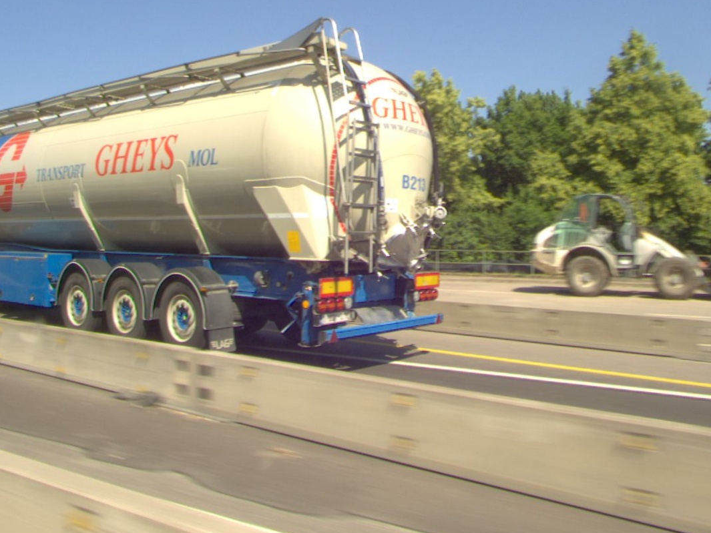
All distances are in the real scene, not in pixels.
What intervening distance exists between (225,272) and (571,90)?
29211 mm

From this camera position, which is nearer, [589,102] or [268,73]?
[268,73]

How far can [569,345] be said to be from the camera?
31.7 feet

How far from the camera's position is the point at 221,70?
829 cm

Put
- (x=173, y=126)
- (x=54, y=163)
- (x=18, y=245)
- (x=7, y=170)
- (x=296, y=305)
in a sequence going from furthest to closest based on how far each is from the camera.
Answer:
(x=18, y=245)
(x=7, y=170)
(x=54, y=163)
(x=296, y=305)
(x=173, y=126)

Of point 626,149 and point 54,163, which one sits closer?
point 54,163

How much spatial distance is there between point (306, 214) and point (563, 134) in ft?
91.9

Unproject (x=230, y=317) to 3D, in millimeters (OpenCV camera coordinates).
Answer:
(-1493, 587, 7920)

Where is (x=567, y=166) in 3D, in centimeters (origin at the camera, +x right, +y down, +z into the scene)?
(968, -439, 2959)

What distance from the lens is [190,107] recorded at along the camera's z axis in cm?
864

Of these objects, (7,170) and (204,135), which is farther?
(7,170)

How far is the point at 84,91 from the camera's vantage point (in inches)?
401

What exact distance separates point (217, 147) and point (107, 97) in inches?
137

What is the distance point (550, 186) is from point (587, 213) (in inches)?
439

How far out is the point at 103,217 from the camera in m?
10.0

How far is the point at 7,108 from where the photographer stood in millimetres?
11847

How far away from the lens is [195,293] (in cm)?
835

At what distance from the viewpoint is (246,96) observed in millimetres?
7946

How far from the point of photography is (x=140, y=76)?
923cm

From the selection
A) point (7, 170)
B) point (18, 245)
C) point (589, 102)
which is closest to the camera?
point (7, 170)

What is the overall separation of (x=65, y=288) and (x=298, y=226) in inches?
189

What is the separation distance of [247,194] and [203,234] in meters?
1.37

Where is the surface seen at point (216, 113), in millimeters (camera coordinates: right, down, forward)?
(-1747, -1856, 8177)
